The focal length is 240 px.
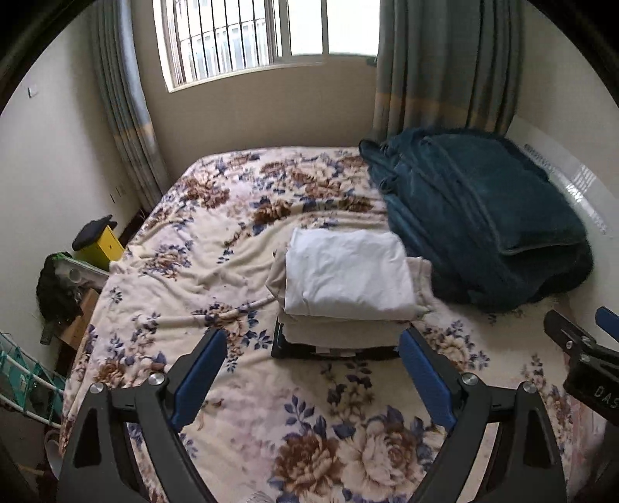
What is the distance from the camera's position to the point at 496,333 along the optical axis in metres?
0.540

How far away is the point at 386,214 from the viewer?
2.777ft

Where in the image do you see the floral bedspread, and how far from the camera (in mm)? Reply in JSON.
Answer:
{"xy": [217, 247], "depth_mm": 779}

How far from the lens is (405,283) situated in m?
0.439

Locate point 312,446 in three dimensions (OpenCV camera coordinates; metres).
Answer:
(-0.002, 0.390, 0.401)

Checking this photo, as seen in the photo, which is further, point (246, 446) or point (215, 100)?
point (215, 100)

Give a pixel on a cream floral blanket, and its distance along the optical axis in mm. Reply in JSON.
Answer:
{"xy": [240, 406], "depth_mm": 457}

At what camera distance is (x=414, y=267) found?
19.77 inches

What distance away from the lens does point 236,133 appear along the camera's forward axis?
1.442 m

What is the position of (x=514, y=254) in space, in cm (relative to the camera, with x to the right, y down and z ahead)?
(53.2, -2.7, 45.7)

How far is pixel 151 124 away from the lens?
1.235 m

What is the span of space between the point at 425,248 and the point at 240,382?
24.97 inches

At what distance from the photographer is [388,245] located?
49.5cm

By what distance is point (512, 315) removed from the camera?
22.57 inches

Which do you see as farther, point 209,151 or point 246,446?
point 209,151

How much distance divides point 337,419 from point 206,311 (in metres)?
0.449

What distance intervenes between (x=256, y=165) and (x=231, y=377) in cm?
103.7

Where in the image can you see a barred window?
(247, 35)

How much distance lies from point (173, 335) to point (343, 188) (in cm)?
84.3

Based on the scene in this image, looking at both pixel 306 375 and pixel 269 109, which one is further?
pixel 269 109
